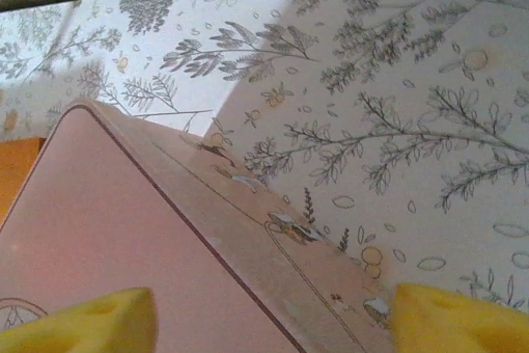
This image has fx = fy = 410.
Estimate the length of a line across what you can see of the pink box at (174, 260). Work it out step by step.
Real size ≈ 16.0 cm
Edges: (3, 225), (384, 304)
Apparent size = sqrt((384 - 3)^2 + (304 - 225)^2) = 389 px
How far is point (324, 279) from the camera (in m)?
0.139
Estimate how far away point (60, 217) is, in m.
0.154
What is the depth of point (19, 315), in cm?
15.8
